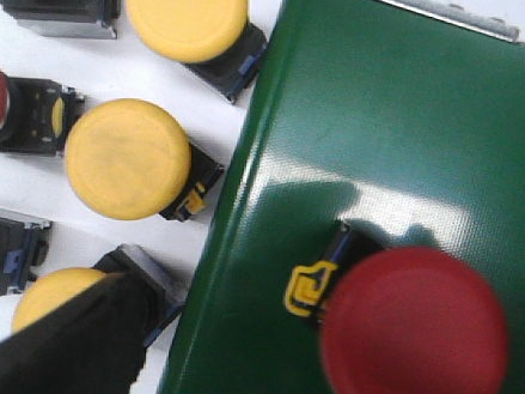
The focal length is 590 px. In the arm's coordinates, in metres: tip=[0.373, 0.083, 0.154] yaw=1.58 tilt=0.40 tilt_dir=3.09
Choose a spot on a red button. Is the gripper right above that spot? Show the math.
Red button: pixel (411, 341)
Going straight down, the gripper lands at: (338, 321)
Offset right in the image ≈ 0.017 m
Offset up in the image ≈ -0.004 m
Image right, in the arm's axes = (cos(yaw), sin(yaw)) = (cos(1.58), sin(1.58)) = (-0.009, 1.000)
Image up, in the arm's axes = (-sin(yaw), cos(yaw)) = (-1.000, -0.009)
Move = offset right · image right + offset up · image up = 0.017 · (-0.009, 1.000) + (-0.004) · (-1.000, -0.009) = (0.004, 0.017) m
Goal = tip + move = (0.373, 0.083) + (0.004, 0.017) = (0.377, 0.100) m
Distance to move = √(0.004² + 0.017²) = 0.017 m
Lined up (within 0.02 m)? 0.017 < 0.02, so yes
